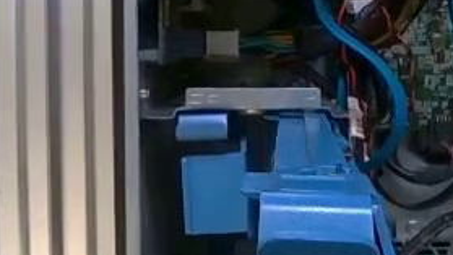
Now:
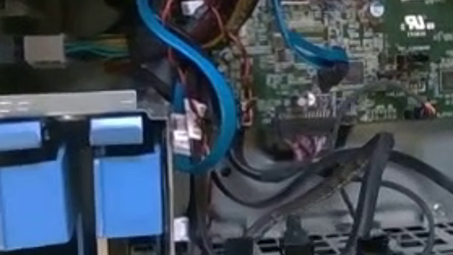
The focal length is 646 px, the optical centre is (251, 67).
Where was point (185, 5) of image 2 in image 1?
[351, 4]
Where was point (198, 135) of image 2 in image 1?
[361, 134]
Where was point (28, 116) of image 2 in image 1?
[217, 108]
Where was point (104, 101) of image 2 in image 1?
[288, 97]
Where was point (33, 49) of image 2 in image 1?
[212, 43]
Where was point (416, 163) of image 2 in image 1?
out of view
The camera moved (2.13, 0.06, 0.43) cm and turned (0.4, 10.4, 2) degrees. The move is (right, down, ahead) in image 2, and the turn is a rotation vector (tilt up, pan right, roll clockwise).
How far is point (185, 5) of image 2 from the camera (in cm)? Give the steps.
Match in image 1: (351, 4)
Lens distortion: small
With the camera's turn undone = (351, 4) rotated by (-0.4, -10.4, -2) degrees = (231, 8)
Parallax in x = 231 − 185 = 46 px
Pixels from centre = 231 − 251 = -20 px
Depth = (focal length × move right − pixels from centre × move ahead) / parallax = (646 × 2.13 − (-20) × 0.43) / 46 = (1375.98 − (-8.6)) / 46 = 1384.58 / 46 = 30.1 cm
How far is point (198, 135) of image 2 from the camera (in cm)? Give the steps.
Match in image 1: (361, 134)
Lens distortion: small
With the camera's turn undone = (361, 134) rotated by (-0.4, -10.4, -2) degrees = (245, 136)
Parallax in x = 245 − 198 = 47 px
Pixels from centre = 245 − 251 = -6 px
Depth = (focal length × move right − pixels from centre × move ahead) / parallax = (646 × 2.13 − (-6) × 0.43) / 47 = (1375.98 − (-2.58)) / 47 = 1378.56 / 47 = 29.3 cm
